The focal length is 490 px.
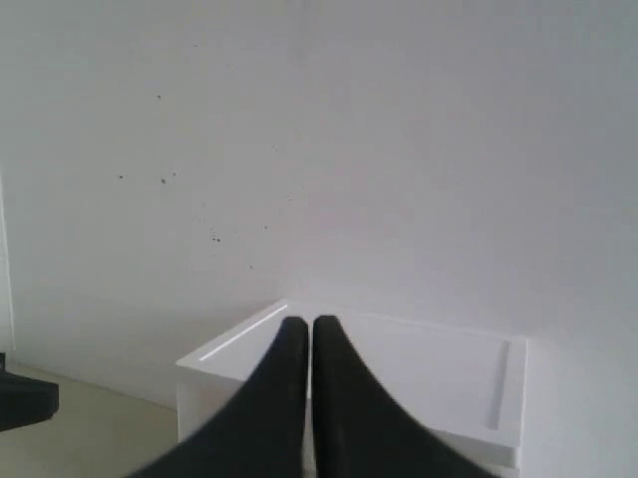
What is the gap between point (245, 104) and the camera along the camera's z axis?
0.757 meters

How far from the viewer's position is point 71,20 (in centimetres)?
84.7

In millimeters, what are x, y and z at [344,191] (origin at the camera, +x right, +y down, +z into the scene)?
(39, -38, 714)

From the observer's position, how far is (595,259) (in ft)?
1.923

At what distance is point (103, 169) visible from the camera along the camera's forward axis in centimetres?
88.3

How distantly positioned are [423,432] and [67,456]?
0.847 metres

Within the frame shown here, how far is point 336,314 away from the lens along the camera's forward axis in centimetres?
71.8

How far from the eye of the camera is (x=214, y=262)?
82.3 centimetres

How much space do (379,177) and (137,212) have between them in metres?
0.446

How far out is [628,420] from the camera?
0.586 m

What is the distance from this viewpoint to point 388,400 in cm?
8.1

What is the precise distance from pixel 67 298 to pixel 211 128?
473mm

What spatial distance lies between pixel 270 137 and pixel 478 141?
0.302 meters

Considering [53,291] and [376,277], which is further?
[53,291]

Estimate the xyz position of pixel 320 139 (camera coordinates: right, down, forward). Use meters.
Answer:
(0.004, -0.114, 0.718)

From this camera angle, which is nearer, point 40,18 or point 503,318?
point 503,318

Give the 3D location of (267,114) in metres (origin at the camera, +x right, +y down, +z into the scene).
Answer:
(-0.075, -0.158, 0.744)

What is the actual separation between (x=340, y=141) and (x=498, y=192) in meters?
0.226

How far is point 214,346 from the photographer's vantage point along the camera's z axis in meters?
0.603

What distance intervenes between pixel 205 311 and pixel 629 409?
621 mm

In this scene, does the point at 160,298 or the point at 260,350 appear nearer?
the point at 260,350
